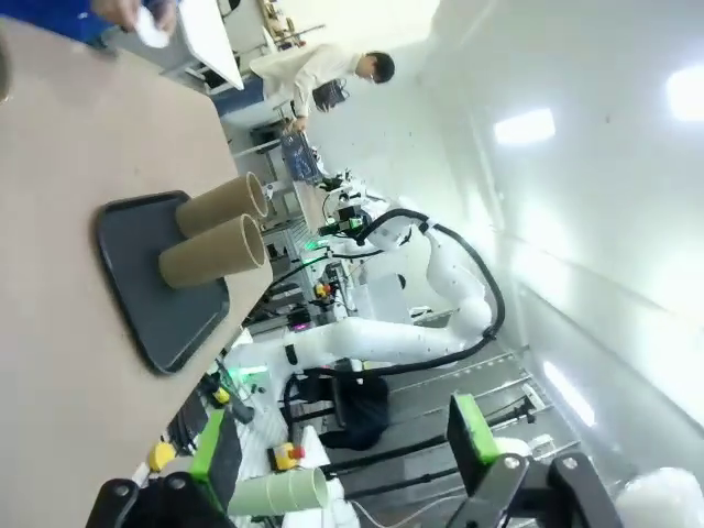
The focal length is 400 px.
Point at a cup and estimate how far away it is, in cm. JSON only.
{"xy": [238, 197], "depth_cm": 65.5}
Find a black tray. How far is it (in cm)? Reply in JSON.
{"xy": [169, 321], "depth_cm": 56.2}
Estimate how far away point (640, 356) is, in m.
2.01
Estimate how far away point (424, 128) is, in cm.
457.3
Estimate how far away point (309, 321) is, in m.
2.68
